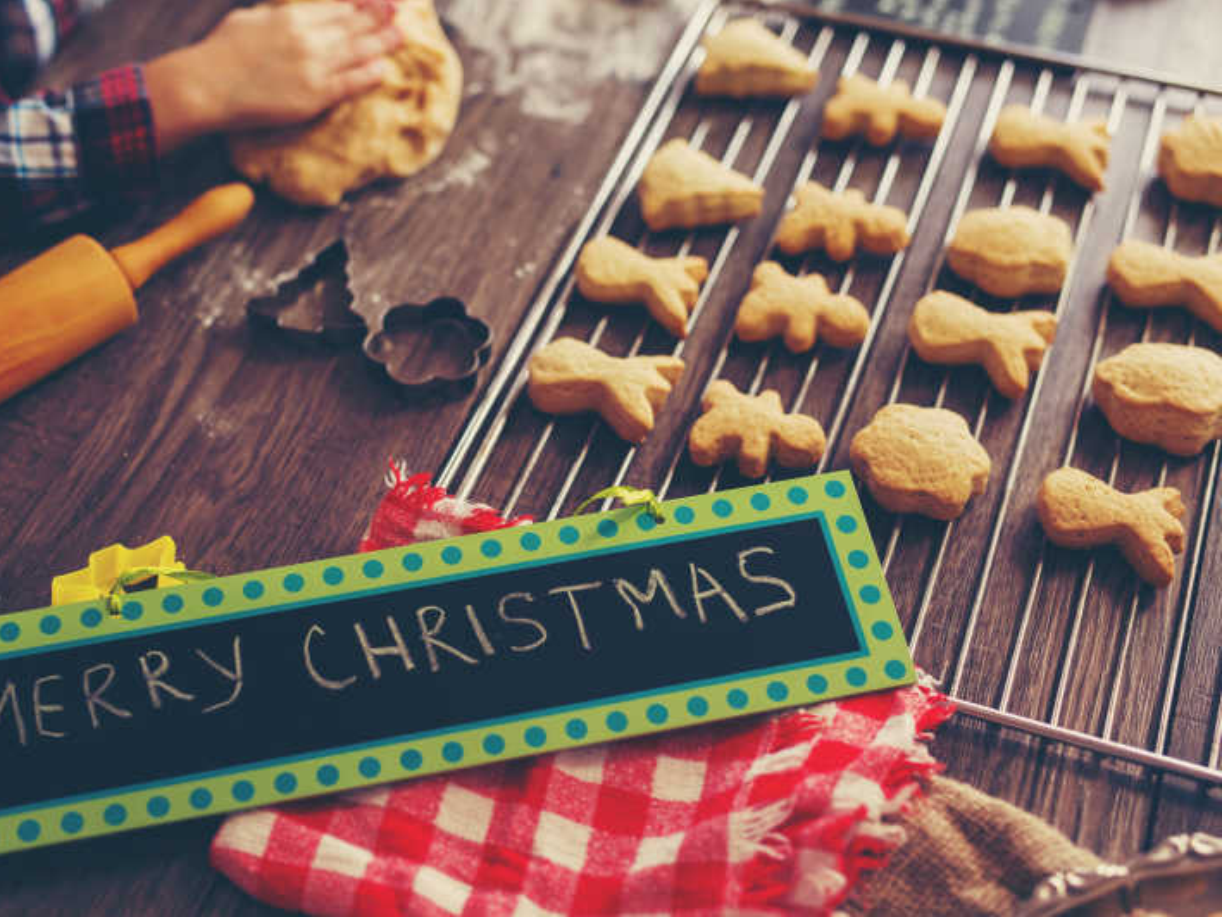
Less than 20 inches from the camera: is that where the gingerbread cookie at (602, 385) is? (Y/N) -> N.
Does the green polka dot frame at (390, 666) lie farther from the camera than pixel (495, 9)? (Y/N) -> N.
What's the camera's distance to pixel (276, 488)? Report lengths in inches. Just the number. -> 27.4
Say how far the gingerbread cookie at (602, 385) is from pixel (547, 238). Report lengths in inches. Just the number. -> 4.3
